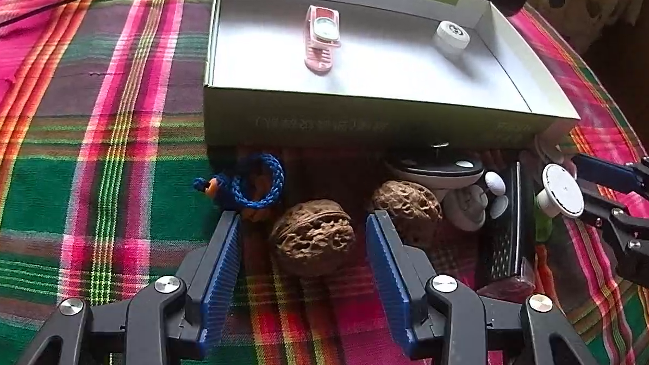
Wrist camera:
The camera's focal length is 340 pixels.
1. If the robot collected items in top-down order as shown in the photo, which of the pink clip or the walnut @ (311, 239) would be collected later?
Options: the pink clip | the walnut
the walnut
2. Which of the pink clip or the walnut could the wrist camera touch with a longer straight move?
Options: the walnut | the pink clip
the pink clip
